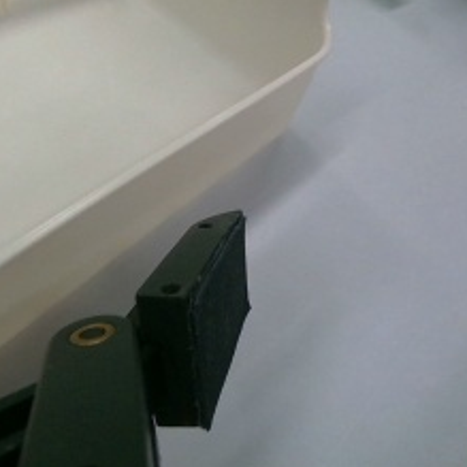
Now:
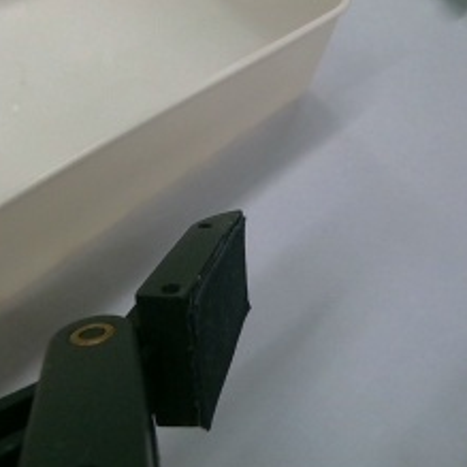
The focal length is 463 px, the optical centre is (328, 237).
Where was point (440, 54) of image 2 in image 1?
[418, 85]
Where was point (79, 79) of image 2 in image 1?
[56, 120]
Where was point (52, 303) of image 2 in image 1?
[30, 363]
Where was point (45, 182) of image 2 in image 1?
[24, 253]
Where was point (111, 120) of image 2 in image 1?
[89, 163]
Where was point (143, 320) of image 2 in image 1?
on the gripper
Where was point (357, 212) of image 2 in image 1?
[339, 252]
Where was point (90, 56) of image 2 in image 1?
[66, 95]
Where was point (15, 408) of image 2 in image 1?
on the gripper
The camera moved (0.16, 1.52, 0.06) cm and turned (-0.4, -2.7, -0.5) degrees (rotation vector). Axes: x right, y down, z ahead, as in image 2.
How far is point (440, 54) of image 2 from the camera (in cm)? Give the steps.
Same point in image 1: (418, 85)
Lens distortion: small
Without the rotation = (418, 85) rotated by (0.4, 2.7, 0.5) degrees = (442, 81)
Disparity in y = 81 − 54 = 27 px
Pixels from centre = 81 − 237 = -156 px
Depth = (focal length × move down − pixels from centre × move ahead) / disparity = (463 × 1.52 − (-156) × 0.06) / 27 = (703.76 − (-9.36)) / 27 = 713.12 / 27 = 26.4 cm
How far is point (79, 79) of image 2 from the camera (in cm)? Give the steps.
Same point in image 1: (56, 120)
Lens distortion: small
Without the rotation = (56, 120) rotated by (0.4, 2.7, 0.5) degrees = (85, 117)
Disparity in y = 117 − 79 = 38 px
Pixels from centre = 117 − 237 = -120 px
Depth = (focal length × move down − pixels from centre × move ahead) / disparity = (463 × 1.52 − (-120) × 0.06) / 38 = (703.76 − (-7.2)) / 38 = 710.96 / 38 = 18.7 cm
